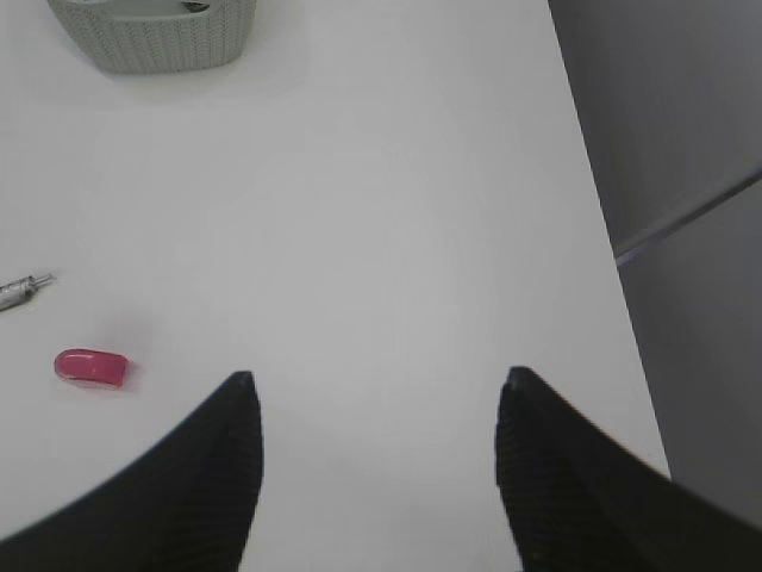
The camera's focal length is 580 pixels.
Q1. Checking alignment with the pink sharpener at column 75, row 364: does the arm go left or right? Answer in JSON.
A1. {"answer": "left"}

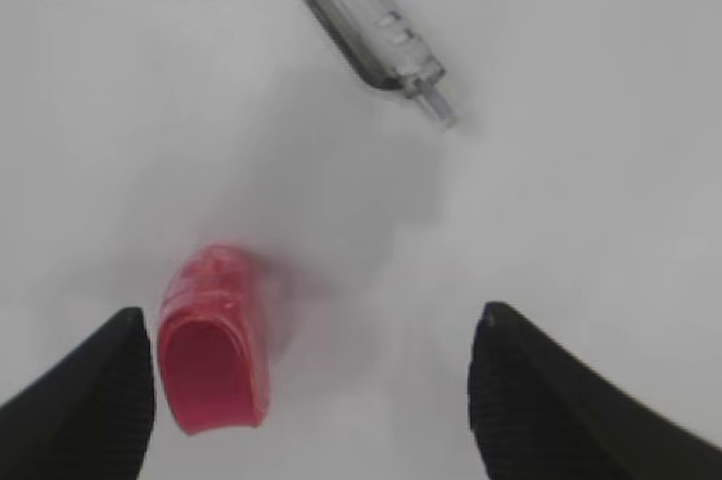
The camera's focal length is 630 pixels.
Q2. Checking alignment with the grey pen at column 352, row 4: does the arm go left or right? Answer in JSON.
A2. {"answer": "right"}

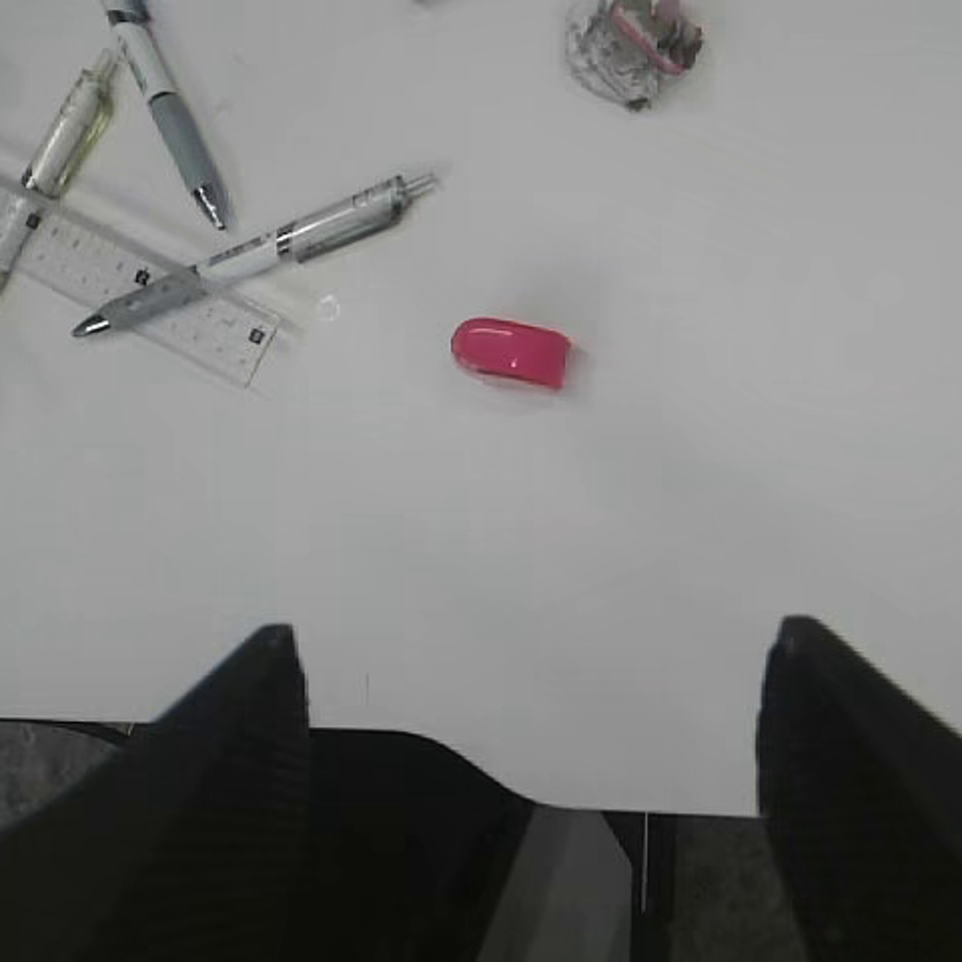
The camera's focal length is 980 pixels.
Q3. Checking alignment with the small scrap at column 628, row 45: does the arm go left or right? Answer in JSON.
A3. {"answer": "right"}

